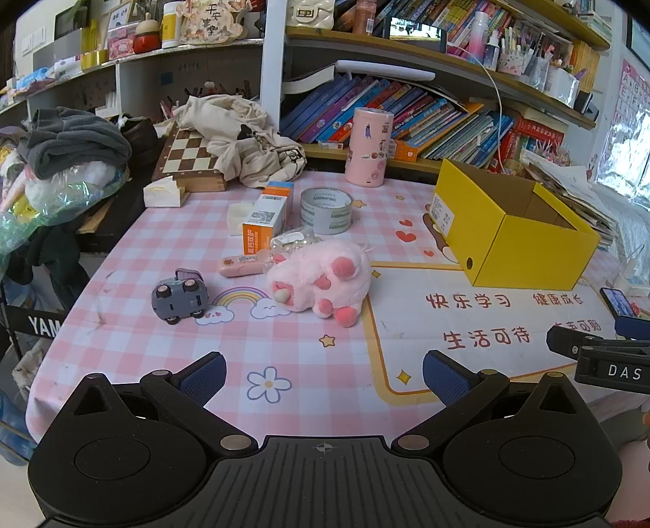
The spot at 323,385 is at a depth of 26.3 centimeters.
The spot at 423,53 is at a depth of 50.1 centimeters.
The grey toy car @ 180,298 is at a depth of 28.4 centimeters.
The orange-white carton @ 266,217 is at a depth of 37.6 centimeters.
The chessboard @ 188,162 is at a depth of 50.9 centimeters.
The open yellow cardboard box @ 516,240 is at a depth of 34.5 centimeters.
